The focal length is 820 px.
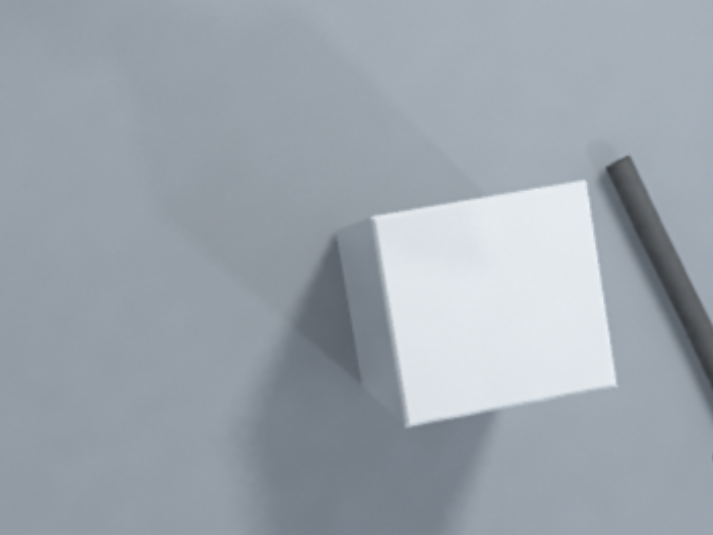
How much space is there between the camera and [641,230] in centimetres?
19.8

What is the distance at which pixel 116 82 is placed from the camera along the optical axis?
185 mm

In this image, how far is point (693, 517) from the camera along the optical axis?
8.07 inches

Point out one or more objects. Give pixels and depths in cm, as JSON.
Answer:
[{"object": "block", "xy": [479, 304], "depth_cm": 14.3}]

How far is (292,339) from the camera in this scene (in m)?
0.191

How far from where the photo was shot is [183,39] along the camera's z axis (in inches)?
7.37

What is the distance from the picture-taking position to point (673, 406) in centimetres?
20.4

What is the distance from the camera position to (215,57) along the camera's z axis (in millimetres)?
188

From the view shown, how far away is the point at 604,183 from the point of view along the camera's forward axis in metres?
0.201
